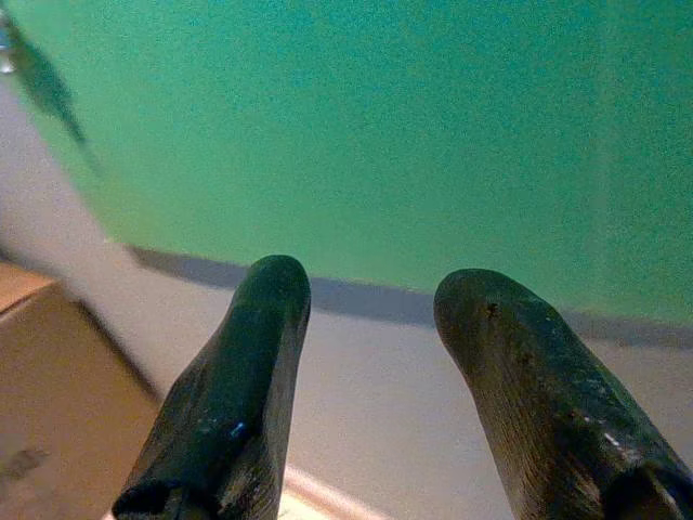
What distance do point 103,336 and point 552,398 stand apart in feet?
3.22

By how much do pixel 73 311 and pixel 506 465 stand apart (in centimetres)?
94.7

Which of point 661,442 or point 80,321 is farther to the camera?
point 80,321

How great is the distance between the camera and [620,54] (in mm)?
173

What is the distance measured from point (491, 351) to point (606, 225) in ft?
0.58

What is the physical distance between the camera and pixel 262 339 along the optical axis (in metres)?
0.07

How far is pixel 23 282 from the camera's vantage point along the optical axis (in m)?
0.87

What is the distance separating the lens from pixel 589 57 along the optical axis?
0.18 m

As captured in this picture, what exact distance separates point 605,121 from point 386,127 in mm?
114

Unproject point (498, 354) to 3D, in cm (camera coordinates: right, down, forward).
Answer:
(2.7, 1.7, 7.4)

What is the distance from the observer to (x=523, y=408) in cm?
6.7

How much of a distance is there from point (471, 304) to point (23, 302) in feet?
3.11

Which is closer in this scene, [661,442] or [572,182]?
[661,442]

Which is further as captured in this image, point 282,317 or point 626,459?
point 282,317

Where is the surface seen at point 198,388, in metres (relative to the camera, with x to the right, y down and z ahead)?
(-0.020, 0.018, 0.061)

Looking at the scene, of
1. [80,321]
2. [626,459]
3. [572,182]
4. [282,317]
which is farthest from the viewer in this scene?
[80,321]

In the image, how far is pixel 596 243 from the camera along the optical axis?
222 mm

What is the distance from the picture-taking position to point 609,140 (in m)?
0.19

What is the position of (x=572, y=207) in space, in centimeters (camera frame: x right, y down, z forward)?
(11.7, -2.5, 21.8)

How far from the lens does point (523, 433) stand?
0.07 meters

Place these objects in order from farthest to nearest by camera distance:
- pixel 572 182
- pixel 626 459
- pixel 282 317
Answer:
pixel 572 182 → pixel 282 317 → pixel 626 459

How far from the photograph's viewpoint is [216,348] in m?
0.07
